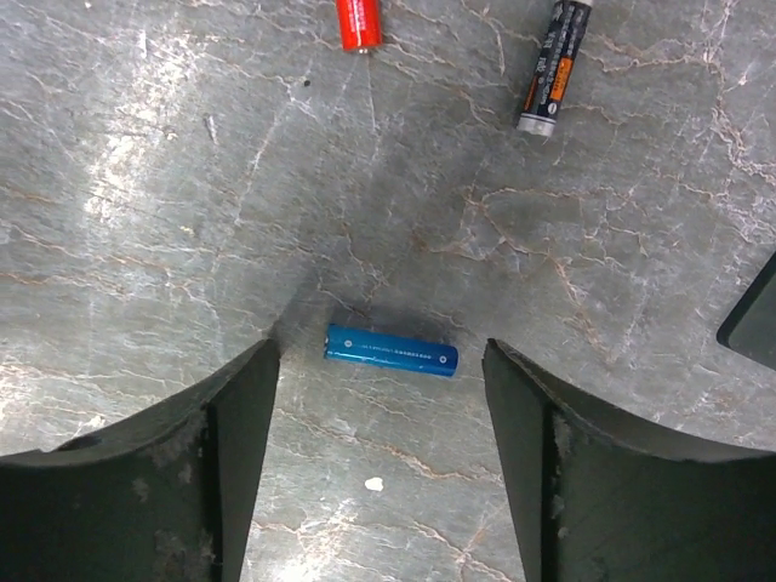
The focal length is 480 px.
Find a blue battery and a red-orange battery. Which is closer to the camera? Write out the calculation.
Blue battery: pixel (383, 351), depth ~ 14.9 cm
Red-orange battery: pixel (365, 24), depth ~ 11.5 cm
Depths: 11.5 < 14.9
Answer: red-orange battery
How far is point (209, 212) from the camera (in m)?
0.136
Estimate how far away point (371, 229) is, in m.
0.143
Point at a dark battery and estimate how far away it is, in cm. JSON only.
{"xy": [561, 43], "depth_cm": 12.2}
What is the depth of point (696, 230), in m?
0.156
